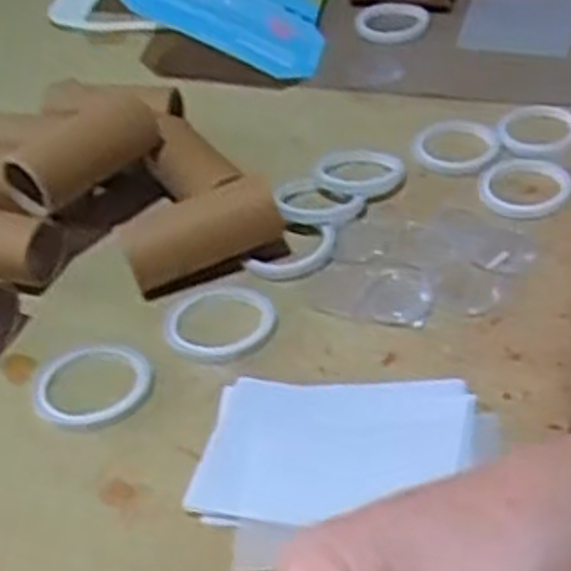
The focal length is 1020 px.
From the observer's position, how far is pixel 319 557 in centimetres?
22.9

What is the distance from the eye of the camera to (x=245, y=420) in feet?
1.362

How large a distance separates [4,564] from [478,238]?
25.3cm

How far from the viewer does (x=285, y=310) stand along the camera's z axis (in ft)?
1.528

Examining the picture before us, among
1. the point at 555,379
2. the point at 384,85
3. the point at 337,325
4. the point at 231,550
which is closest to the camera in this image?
the point at 231,550

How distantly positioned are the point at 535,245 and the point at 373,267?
0.078m

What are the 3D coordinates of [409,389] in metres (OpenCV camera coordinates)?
(0.051, 0.043, 0.416)

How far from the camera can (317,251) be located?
48.9 cm

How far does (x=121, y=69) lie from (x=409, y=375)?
0.334 metres

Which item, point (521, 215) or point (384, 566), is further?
point (521, 215)

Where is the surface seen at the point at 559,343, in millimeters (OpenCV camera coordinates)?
(117, 25, 426)

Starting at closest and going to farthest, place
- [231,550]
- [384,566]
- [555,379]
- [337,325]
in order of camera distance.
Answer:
[384,566] → [231,550] → [555,379] → [337,325]

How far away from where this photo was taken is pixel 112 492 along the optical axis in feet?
1.306

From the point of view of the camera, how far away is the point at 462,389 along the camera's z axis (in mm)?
411

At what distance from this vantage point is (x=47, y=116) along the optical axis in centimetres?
56.8

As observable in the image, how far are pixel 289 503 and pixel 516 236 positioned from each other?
184 millimetres

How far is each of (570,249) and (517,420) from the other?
4.44 inches

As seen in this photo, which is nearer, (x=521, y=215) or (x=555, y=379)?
(x=555, y=379)

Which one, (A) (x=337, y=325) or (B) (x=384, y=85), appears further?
(B) (x=384, y=85)

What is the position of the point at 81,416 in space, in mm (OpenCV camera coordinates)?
(-81, 54, 423)

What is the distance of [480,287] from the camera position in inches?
17.99

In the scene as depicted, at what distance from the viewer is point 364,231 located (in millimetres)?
504

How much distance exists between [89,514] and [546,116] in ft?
1.087
